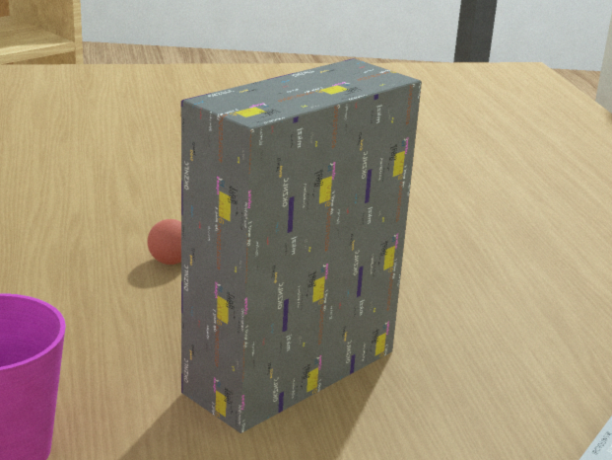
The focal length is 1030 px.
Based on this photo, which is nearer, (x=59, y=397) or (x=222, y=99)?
(x=222, y=99)

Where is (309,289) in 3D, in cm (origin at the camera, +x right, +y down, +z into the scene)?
(0.3, 4.0, 69.5)

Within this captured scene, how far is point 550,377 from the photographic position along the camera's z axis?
77.8 cm

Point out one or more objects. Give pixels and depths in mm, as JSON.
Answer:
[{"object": "ball", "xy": [166, 241], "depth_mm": 886}, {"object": "box", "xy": [292, 234], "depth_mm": 662}]

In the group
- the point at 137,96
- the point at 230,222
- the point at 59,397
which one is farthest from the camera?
the point at 137,96

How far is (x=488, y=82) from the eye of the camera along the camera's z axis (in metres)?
1.450

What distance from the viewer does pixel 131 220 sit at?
0.986 metres

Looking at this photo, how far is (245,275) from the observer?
643 mm

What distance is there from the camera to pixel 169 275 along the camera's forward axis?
891 mm

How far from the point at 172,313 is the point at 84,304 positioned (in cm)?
7.3

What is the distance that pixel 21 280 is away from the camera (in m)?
0.869

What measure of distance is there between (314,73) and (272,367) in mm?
201

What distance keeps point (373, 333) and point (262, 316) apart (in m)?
0.129

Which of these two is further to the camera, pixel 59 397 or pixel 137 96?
pixel 137 96

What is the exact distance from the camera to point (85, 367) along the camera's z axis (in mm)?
758

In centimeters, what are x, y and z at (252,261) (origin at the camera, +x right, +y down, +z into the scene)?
(-3.3, 1.9, 64.3)

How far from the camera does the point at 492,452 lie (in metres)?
0.692

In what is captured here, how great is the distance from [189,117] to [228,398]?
191mm
